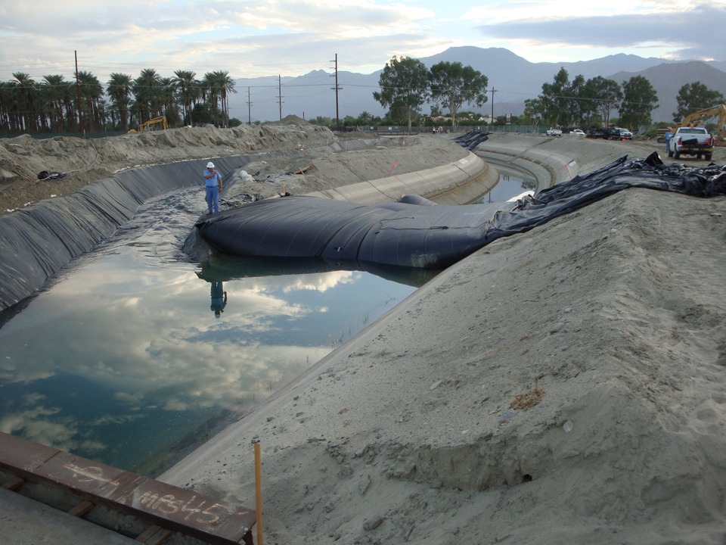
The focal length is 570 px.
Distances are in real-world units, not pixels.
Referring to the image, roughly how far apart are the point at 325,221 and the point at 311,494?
1189 cm

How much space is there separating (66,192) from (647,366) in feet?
62.3

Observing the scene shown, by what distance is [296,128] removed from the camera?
51250 mm

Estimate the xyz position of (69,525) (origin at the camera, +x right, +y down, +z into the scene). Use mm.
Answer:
(-2410, 2080, 4656)

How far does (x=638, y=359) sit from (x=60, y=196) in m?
18.2

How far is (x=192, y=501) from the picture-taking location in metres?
4.64

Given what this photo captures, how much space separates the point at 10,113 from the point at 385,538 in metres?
63.7

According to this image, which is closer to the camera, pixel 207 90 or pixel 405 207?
pixel 405 207

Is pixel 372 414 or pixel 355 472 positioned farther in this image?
pixel 372 414

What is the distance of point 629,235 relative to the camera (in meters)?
8.84

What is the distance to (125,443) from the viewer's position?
7441 millimetres

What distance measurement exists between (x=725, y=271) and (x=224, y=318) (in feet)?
29.6

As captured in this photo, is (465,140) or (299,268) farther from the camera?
(465,140)

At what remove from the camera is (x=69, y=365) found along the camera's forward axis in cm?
970

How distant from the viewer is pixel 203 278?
15078 millimetres

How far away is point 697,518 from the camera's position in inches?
134

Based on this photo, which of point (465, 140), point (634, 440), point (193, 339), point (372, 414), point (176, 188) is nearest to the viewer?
point (634, 440)

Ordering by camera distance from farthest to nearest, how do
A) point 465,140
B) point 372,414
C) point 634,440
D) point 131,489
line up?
point 465,140 → point 372,414 → point 131,489 → point 634,440

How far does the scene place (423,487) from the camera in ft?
14.9

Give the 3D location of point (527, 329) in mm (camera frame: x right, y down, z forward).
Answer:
(1989, 691, 6848)

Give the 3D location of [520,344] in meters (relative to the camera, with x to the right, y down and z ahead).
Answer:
(1.76, 0.80, 6.32)

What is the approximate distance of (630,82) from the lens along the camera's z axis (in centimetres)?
7344

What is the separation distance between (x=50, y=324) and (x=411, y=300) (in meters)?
7.31
